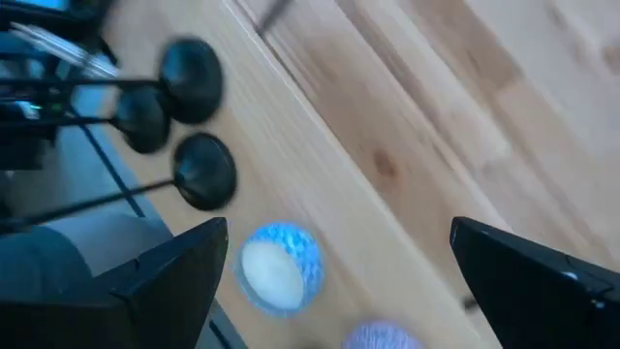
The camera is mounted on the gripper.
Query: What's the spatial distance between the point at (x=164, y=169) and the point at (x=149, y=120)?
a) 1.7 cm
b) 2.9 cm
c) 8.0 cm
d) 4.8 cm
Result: d)
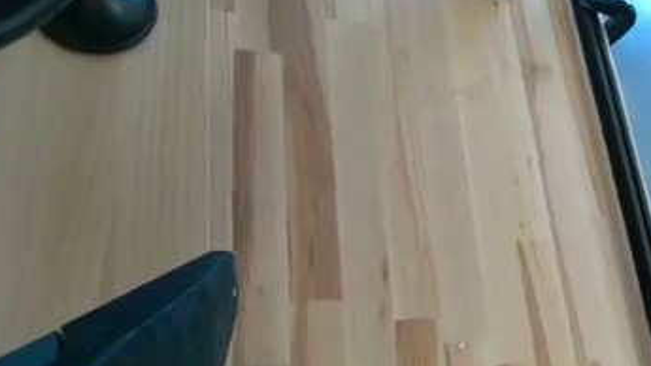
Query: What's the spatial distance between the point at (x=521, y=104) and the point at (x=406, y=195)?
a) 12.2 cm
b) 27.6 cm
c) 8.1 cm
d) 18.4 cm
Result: d)
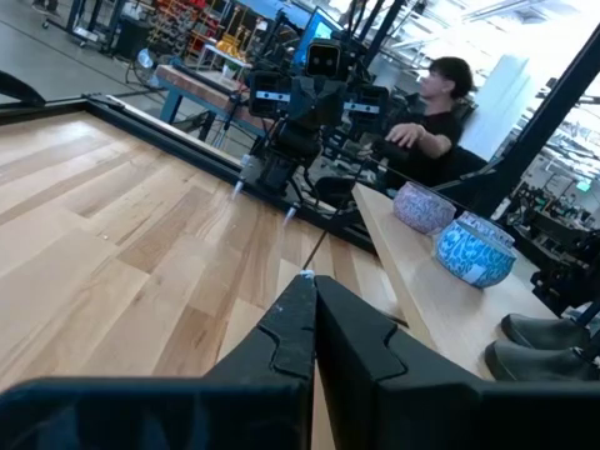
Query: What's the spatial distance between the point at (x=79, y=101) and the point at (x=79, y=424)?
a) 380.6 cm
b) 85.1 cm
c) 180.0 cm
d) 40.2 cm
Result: b)
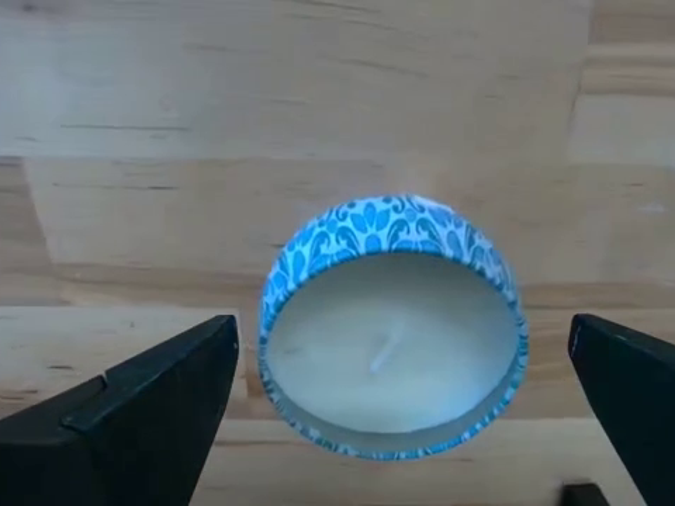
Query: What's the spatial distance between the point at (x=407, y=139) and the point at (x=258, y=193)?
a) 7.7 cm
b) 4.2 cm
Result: b)
